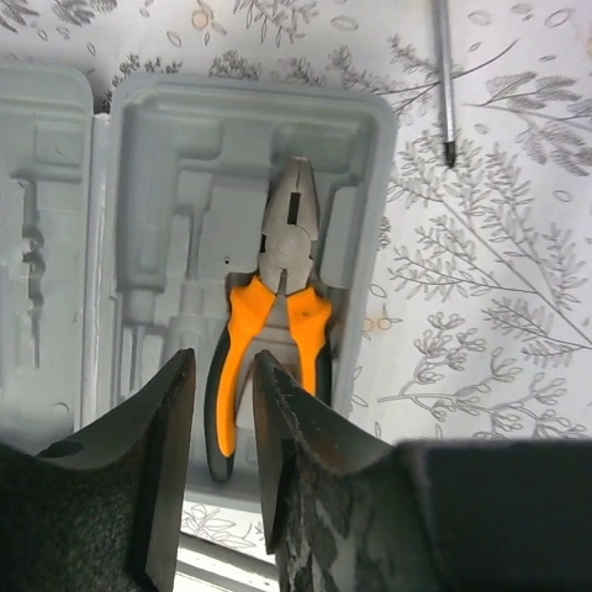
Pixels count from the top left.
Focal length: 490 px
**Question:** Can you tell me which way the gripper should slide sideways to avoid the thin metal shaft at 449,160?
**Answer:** left

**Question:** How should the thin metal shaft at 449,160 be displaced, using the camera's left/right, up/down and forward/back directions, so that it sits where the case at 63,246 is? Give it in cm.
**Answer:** left: 18.3, down: 3.4, forward: 3.4

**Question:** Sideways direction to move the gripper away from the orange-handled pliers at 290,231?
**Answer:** left

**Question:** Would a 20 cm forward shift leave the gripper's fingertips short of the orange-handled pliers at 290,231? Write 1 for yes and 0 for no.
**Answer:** 0

